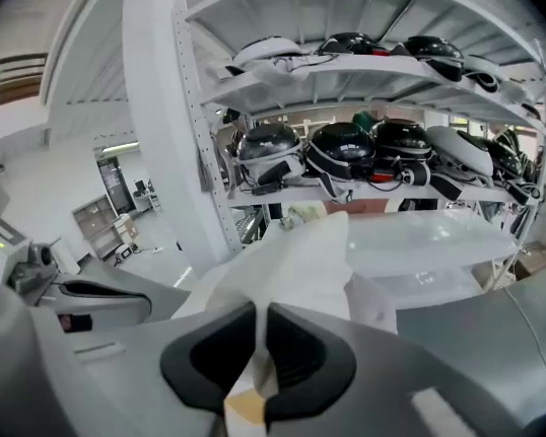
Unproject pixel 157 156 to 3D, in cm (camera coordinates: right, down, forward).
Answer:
(-43.9, -24.8, 48.6)

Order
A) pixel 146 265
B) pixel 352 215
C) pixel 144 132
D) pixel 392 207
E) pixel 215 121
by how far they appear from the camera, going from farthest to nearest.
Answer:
1. pixel 146 265
2. pixel 392 207
3. pixel 352 215
4. pixel 215 121
5. pixel 144 132

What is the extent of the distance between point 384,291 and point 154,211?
6751mm

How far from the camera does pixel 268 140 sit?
556 mm

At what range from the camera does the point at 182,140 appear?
1.578 ft

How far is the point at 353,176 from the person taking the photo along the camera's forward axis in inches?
20.14

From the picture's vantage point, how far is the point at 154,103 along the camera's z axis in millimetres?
392

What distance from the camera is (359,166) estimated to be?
0.501m

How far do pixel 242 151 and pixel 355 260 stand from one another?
747 mm

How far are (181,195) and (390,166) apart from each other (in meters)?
0.803

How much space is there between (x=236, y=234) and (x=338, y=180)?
496mm

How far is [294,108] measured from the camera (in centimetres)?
87.5

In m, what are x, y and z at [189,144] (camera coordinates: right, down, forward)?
(-0.316, -0.290, 0.515)

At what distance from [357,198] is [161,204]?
0.793 m

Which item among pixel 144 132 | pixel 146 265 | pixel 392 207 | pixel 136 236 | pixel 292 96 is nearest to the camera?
pixel 144 132

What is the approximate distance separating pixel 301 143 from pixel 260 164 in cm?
21.8

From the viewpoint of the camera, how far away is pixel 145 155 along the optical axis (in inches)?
19.39

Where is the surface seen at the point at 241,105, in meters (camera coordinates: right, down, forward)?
(-0.162, -0.605, 0.716)

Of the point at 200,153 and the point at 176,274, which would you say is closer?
the point at 200,153

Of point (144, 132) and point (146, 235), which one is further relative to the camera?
point (146, 235)

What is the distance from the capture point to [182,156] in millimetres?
488

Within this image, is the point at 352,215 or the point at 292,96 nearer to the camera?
the point at 292,96

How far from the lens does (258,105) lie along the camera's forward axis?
0.808 meters
